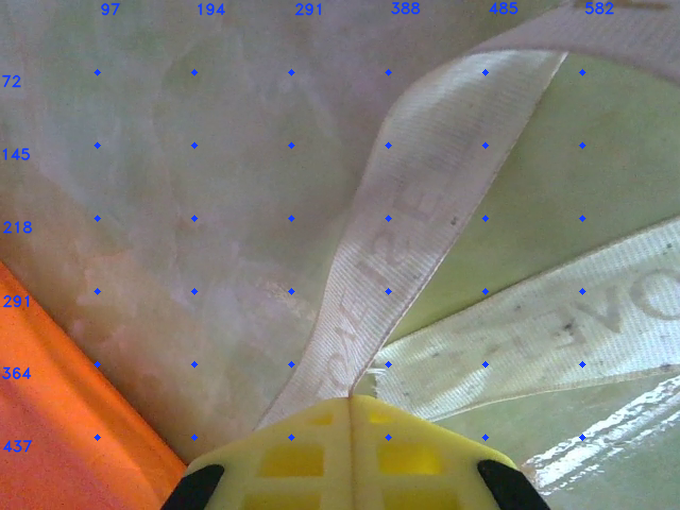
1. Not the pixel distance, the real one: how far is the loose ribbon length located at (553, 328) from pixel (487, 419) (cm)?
~3.1cm
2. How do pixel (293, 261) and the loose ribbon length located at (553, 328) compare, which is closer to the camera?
the loose ribbon length located at (553, 328)
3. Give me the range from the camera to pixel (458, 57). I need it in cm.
~7.3cm
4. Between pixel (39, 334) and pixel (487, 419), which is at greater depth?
pixel (39, 334)
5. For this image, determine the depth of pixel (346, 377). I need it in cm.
~11.2cm
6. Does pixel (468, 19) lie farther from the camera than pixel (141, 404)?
no
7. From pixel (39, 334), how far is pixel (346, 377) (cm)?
~11.9cm
